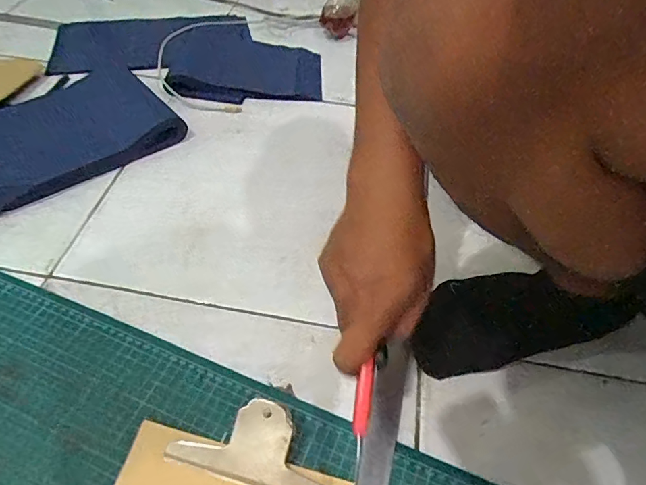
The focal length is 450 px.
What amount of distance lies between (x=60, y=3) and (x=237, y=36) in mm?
368

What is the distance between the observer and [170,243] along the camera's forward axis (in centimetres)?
51.8

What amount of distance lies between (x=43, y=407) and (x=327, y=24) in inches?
29.00

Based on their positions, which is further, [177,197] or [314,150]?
[314,150]

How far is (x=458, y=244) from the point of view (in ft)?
1.785

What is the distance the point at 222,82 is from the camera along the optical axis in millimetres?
706

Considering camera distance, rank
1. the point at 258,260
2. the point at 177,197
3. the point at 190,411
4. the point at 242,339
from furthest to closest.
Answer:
the point at 177,197, the point at 258,260, the point at 242,339, the point at 190,411

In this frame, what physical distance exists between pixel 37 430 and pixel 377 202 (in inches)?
13.46

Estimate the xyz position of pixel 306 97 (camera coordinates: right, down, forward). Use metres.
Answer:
(-0.027, -0.231, 0.729)

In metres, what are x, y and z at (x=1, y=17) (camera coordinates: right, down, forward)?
(-0.565, -0.394, 0.797)

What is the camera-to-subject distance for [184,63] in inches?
27.94

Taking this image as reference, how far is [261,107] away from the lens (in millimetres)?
701

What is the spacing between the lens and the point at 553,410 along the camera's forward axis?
420mm

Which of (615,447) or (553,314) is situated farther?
(553,314)

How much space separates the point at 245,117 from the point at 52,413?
46.2 centimetres

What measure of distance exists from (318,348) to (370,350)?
13.2 cm

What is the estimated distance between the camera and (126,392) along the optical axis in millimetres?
401

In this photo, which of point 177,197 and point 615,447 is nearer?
point 615,447

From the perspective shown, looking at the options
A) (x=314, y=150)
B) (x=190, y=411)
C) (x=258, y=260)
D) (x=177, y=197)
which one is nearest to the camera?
(x=190, y=411)

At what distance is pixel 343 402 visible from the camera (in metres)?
0.408

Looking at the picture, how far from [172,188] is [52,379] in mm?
260

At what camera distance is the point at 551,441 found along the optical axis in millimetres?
402

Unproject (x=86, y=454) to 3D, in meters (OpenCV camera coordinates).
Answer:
(-0.196, 0.175, 0.366)
